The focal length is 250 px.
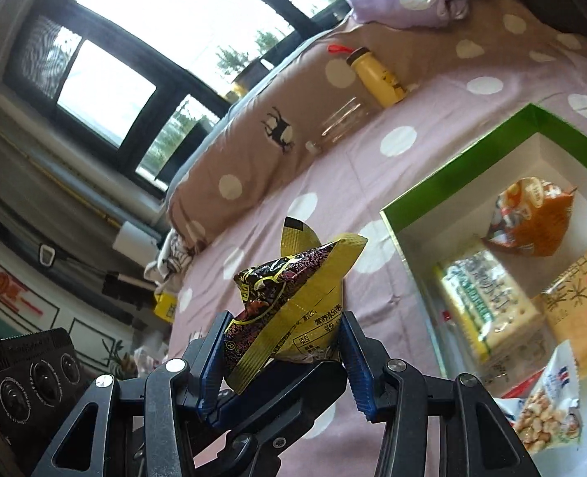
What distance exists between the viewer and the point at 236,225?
24.79 inches

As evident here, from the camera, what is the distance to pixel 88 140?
3.397 ft

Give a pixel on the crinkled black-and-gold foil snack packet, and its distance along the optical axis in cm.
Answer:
(287, 295), 9.5 cm

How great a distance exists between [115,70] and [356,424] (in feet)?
5.31

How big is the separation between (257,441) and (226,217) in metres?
0.68

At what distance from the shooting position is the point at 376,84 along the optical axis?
42.9cm

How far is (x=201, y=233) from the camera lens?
743 millimetres

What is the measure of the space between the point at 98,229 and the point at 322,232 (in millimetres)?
1384

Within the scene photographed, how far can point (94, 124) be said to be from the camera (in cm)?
102.9

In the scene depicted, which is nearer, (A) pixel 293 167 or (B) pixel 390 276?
(B) pixel 390 276

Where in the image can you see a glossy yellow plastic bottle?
(378,79)

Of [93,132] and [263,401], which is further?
[93,132]

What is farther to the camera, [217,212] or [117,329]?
[117,329]

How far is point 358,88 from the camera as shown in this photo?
1.538ft

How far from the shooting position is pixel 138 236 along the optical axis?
43.69 inches

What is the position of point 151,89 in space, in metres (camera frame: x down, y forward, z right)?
(-0.777, 0.985, -0.714)

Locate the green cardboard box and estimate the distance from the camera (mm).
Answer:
[452, 168], 184 mm

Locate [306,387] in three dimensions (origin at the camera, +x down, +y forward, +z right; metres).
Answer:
(0.055, 0.082, 0.005)

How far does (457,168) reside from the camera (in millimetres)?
183

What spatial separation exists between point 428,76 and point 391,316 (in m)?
0.48
